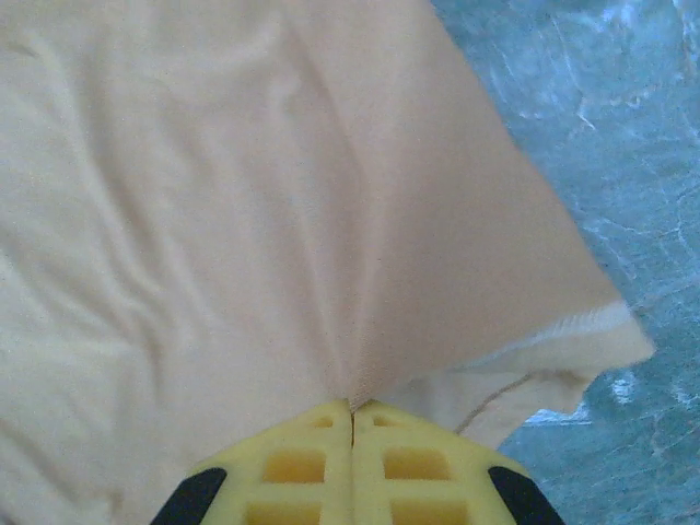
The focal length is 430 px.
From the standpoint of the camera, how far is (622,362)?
14.7 cm

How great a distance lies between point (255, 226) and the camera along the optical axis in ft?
0.572

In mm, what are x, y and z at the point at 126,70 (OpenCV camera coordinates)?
(-95, -78, 176)

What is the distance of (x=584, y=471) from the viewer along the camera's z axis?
16.0 centimetres

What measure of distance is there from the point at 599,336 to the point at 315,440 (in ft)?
0.383

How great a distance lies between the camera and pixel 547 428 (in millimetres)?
160

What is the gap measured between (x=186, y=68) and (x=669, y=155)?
0.175m

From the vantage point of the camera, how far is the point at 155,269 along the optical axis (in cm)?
19.1

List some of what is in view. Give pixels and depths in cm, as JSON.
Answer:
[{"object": "cloth", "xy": [361, 329], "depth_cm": 16.9}]

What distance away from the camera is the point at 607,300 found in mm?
144

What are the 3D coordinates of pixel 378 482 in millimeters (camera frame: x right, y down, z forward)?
(3, 32, 60)

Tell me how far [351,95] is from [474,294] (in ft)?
0.274

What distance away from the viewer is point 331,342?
0.174 meters

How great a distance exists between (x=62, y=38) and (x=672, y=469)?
11.55 inches

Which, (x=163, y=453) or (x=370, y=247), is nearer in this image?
(x=370, y=247)

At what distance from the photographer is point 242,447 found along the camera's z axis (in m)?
0.070

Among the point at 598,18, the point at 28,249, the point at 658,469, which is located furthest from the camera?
the point at 28,249

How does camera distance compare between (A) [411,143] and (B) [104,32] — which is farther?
(B) [104,32]
